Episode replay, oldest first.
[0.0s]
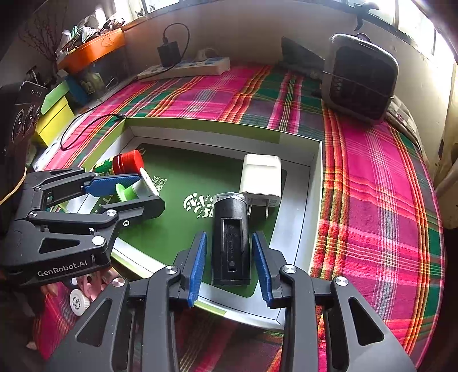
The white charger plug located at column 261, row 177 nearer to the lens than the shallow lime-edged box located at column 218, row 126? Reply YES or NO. YES
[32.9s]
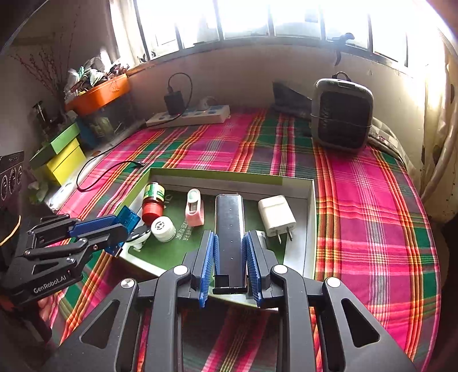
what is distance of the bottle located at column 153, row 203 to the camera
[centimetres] Approx. 21.3 cm
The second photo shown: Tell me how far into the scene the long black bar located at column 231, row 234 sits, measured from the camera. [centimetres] Approx. 12.2 cm
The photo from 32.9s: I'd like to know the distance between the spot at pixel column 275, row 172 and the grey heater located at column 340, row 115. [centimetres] Approx. 15.9 cm
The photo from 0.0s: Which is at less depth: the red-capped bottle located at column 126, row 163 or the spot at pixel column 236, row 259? The spot at pixel column 236, row 259
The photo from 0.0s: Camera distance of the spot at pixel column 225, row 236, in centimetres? Approx. 11.2 cm
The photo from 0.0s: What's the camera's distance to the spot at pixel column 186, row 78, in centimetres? Approx. 34.0 cm
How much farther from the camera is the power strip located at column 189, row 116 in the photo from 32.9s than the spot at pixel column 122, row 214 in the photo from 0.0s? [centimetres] 33.2 cm
